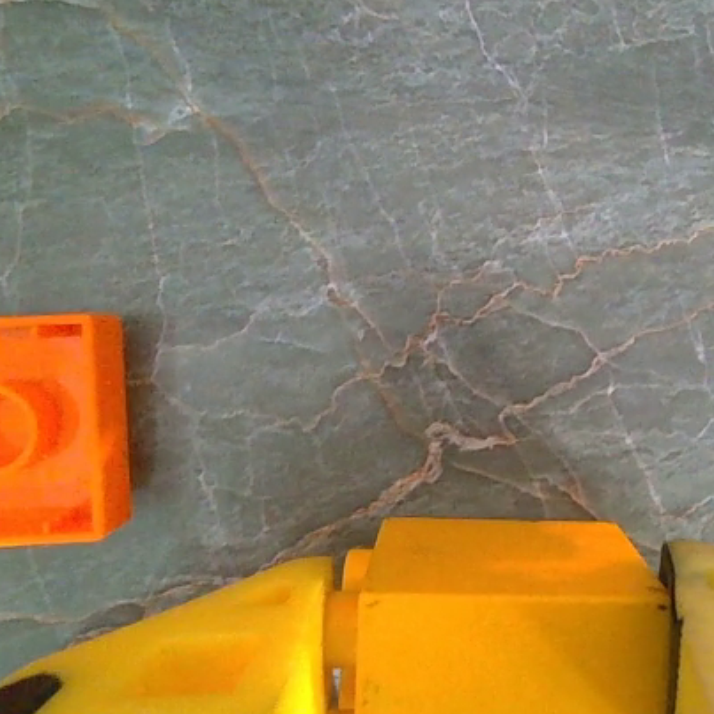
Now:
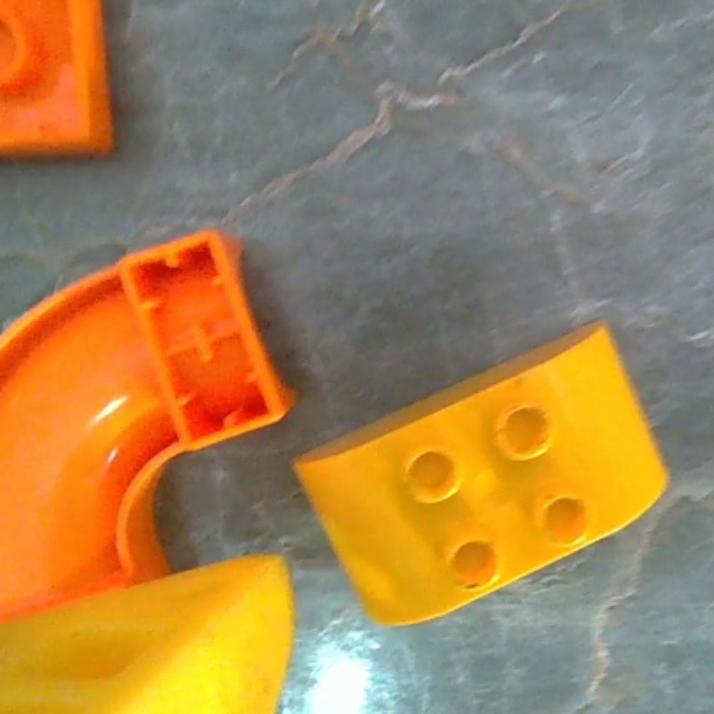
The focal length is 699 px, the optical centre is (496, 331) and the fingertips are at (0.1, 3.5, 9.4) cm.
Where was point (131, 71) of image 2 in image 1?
[155, 417]
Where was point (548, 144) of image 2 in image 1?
[618, 487]
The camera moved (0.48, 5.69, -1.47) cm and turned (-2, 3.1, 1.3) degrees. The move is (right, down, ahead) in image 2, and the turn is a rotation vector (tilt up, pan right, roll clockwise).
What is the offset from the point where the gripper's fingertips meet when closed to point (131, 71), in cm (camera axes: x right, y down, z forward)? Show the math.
Match in image 1: (155, 417)
Lens distortion: small
With the camera's turn undone = (155, 417) rotated by (2, -3.1, -1.3) degrees = (110, 403)
Shift in y = 403 - 71 = 332 px
Pixels from centre = 403 - 331 = 72 px
Depth = (focal length * move down - pixels from centre * move ahead) / shift = (699 * 5.69 - 72 * (-1.47)) / 332 = (3977.31 - (-105.84)) / 332 = 4083.15 / 332 = 12.3 cm
Right of the camera = (x - centre x) * depth / focal length = (131 - 496) * 12.3 / 699 = -6.4 cm
Down from the camera = (y - centre y) * depth / focal length = (71 - 331) * 12.3 / 699 = -4.6 cm
From the fingertips = (right, down, depth) - fingertips = (-6.4, -4.6, 12.3) - (0.1, 3.5, 9.4) = (-6.5, -8.1, 2.9) cm
Between the fingers? no
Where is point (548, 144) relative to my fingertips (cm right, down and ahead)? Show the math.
Match in image 1: (618, 487)
Lens distortion: small
With the camera's turn undone = (618, 487) rotated by (2, -3.1, -1.3) degrees = (582, 458)
Shift in y = 458 - 144 = 314 px
Pixels from centre = 458 - 331 = 127 px
Depth = (focal length * move down - pixels from centre * move ahead) / shift = (699 * 5.69 - 127 * (-1.47)) / 314 = (3977.31 - (-186.69)) / 314 = 4164 / 314 = 13.3 cm
Right of the camera = (x - centre x) * depth / focal length = (548 - 496) * 13.3 / 699 = 1.0 cm
Down from the camera = (y - centre y) * depth / focal length = (144 - 331) * 13.3 / 699 = -3.6 cm
From the fingertips = (right, down, depth) - fingertips = (1.0, -3.6, 13.3) - (0.1, 3.5, 9.4) = (0.9, -7.1, 3.9) cm
Between the fingers? no
